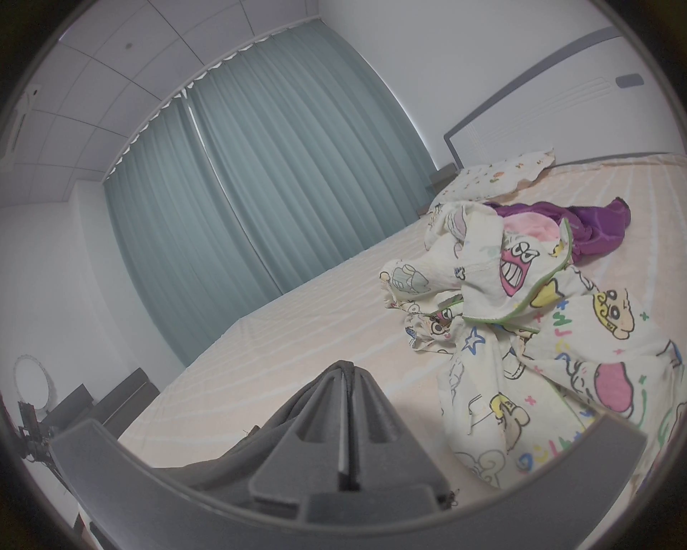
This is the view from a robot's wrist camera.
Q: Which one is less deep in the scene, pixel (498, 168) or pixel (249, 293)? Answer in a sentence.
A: It looks like pixel (498, 168) is nearer.
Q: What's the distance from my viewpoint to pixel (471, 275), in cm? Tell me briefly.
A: Somewhere near 12 centimetres.
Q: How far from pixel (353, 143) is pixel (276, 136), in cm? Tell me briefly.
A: 64 centimetres
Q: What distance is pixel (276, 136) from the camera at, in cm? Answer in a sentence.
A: Its depth is about 127 centimetres.
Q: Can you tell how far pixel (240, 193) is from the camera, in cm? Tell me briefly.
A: About 135 centimetres.
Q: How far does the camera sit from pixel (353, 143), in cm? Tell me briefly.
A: Roughly 132 centimetres.
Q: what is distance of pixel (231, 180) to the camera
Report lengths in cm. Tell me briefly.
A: 132 centimetres, roughly.
